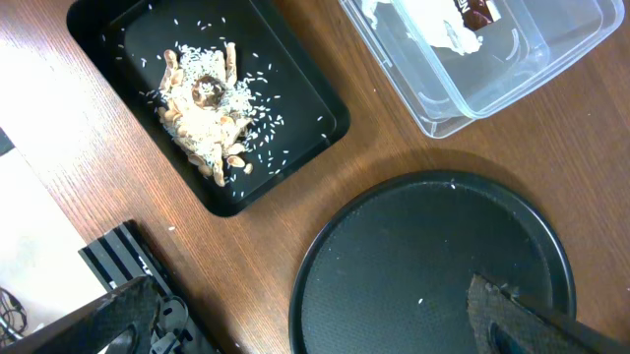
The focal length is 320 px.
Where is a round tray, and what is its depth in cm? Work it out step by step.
Pixel: (438, 226)
Endpoints: (303, 263), (568, 263)
Size in pixels = 568 - 303 = 265 px
Physical size ≈ 33.7 cm
Depth = focal length · physical size / size in pixels = 320 · 33.7 / 265 = 40.7 cm
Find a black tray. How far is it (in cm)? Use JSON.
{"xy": [108, 24], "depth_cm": 35.9}
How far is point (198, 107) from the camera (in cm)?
36.6
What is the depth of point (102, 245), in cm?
35.7
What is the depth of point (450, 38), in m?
0.374
